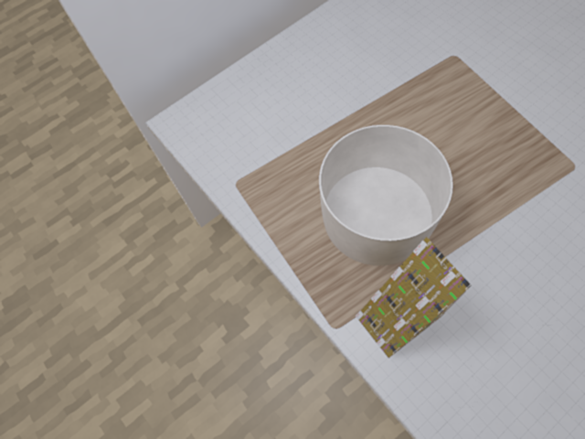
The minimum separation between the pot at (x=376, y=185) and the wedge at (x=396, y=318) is 0.025 m.
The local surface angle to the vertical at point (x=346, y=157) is 2 deg.
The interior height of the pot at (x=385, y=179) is 0.124 m.
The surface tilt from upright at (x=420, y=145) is 1 deg.
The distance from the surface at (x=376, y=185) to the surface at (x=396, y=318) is 0.264 m.
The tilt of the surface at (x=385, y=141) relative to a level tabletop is 89 deg.
